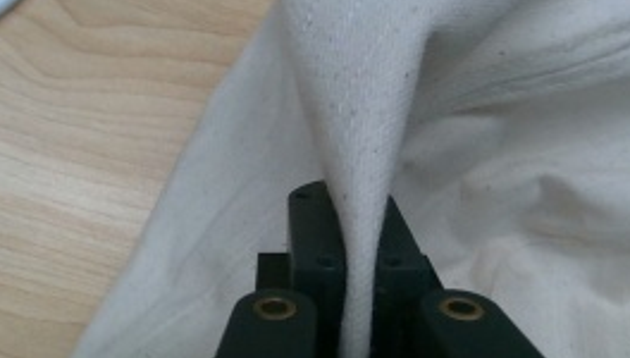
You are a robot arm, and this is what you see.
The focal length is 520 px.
Work out how far point (94, 208) is from the camera's viewpoint. Report lengths in centimeters. Answer: 18.0 centimetres.
Report the depth value at point (101, 99). Report lengths in centimeters. Answer: 19.3 centimetres.
In this picture, how far from the camera is point (616, 268)? Report lengths in centimeters. Answer: 17.4 centimetres.
What's the depth to point (56, 17)? Report lengths in centimeters. Answer: 20.2 centimetres.
